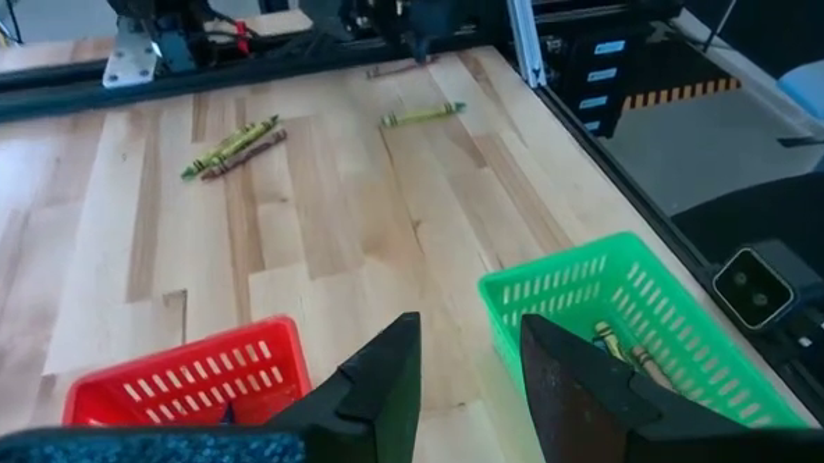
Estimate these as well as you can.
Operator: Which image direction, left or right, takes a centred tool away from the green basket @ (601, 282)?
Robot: left
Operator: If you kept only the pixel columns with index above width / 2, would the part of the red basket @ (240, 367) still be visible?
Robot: no
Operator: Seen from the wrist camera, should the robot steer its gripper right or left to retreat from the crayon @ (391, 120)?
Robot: right
